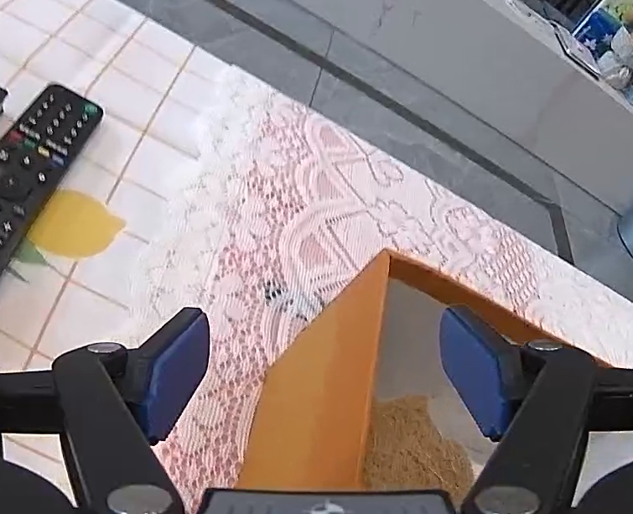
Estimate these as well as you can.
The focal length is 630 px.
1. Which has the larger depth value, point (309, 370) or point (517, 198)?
point (517, 198)
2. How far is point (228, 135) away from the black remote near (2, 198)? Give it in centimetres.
18.2
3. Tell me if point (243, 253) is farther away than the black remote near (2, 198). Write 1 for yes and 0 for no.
1
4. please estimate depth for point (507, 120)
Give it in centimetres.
167.5
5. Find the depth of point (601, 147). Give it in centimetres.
168.3
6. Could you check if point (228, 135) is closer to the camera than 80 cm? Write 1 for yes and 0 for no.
1
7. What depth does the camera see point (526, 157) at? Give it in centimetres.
170.0
